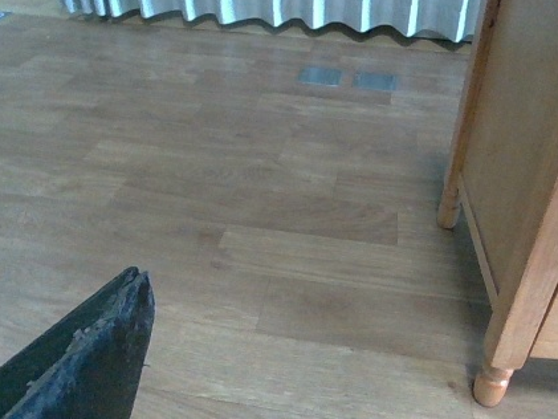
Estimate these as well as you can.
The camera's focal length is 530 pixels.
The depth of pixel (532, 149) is 53.6 cm.
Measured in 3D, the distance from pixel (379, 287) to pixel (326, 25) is 141.8 cm.
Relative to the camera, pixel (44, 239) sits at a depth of 96.1 cm.
